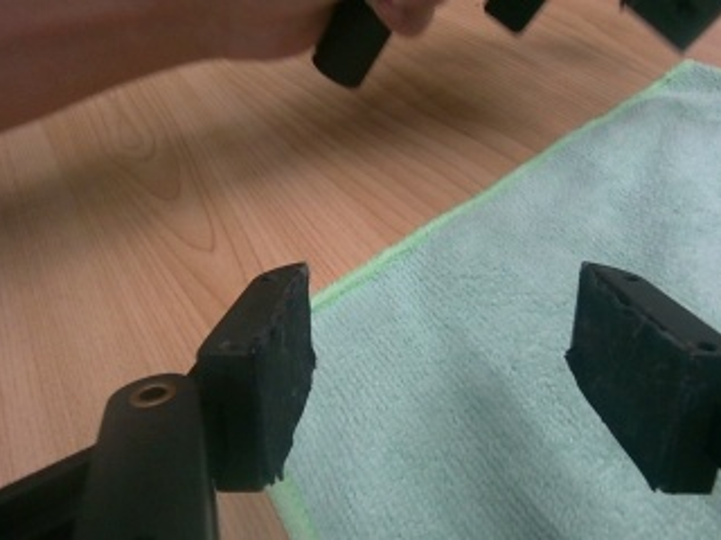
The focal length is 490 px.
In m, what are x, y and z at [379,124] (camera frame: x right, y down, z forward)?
(0.009, -0.067, 0.226)

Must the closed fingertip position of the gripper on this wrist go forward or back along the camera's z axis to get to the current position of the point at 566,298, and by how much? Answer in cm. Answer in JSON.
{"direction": "forward", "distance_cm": 4.1}

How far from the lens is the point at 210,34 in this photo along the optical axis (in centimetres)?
19.3

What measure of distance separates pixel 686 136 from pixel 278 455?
20.3 centimetres

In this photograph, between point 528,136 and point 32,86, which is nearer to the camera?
point 32,86

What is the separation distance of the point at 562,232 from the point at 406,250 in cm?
5.6

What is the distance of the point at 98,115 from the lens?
27.1cm

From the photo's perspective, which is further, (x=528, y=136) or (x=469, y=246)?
(x=528, y=136)

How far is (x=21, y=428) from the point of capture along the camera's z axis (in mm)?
156

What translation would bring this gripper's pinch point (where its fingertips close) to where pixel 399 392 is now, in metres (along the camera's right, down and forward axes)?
(-0.006, 0.029, 0.030)

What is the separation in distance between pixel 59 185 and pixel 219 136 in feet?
0.246

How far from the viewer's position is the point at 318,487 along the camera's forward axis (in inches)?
5.08

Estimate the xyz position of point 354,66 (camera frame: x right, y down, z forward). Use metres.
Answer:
(-0.002, -0.089, 0.215)

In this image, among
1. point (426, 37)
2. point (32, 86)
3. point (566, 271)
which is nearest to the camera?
point (566, 271)

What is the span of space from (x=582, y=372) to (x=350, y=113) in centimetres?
18.0

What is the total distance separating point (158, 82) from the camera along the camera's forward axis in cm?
28.5

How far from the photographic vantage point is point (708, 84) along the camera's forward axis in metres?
0.208

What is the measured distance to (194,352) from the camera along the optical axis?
16.3cm

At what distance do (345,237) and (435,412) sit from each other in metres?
0.076

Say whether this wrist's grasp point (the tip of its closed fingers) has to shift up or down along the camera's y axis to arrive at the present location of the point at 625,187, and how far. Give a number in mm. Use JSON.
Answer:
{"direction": "up", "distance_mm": 37}

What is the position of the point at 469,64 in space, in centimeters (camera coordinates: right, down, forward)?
(5.7, -10.7, 24.9)

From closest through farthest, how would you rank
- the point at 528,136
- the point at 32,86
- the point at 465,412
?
1. the point at 465,412
2. the point at 32,86
3. the point at 528,136

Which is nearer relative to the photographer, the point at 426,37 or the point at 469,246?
the point at 469,246

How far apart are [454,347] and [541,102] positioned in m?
0.135

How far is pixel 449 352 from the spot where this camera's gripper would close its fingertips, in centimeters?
4.1

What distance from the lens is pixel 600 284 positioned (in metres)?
0.087

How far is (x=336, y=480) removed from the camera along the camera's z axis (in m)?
0.129
